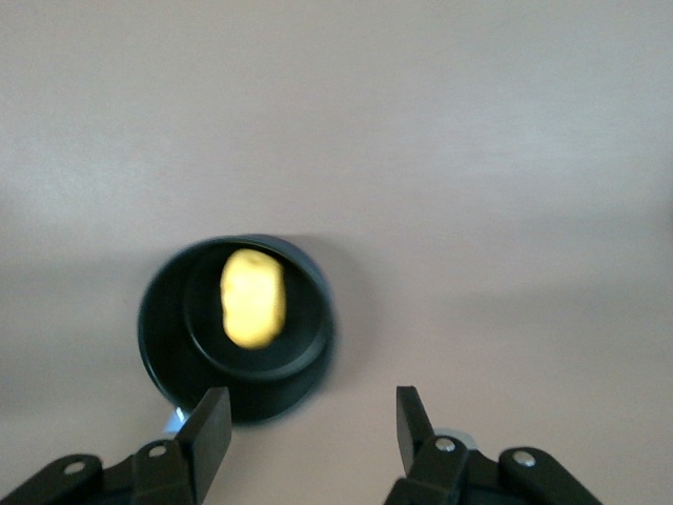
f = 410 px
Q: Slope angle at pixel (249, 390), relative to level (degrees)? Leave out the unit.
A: 77
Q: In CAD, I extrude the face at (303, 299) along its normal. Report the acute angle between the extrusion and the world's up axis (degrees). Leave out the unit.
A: 5
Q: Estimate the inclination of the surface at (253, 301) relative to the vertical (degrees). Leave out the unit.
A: 82
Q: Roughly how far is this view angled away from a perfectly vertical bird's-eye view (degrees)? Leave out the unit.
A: 8
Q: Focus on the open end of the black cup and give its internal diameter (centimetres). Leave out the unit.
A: 16.1
